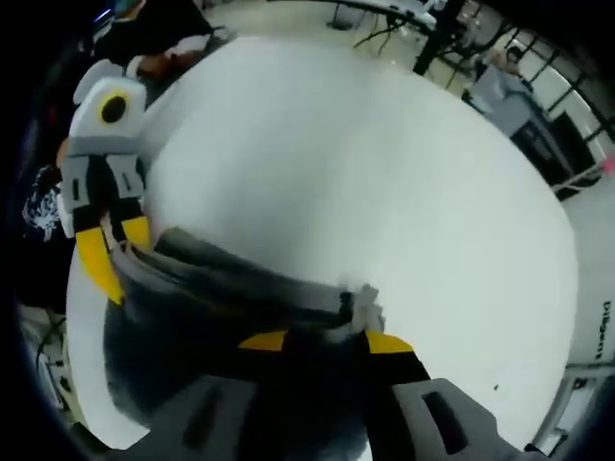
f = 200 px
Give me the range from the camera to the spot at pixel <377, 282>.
Approx. 156 millimeters
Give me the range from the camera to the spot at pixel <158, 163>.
Approx. 155 millimeters
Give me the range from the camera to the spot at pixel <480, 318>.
Approx. 161 millimeters
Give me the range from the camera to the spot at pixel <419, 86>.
Approx. 249 millimeters
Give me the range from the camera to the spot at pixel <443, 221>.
Approx. 180 millimeters
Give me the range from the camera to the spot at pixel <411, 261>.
Approx. 165 millimeters
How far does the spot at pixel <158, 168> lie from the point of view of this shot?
Approx. 154 millimeters
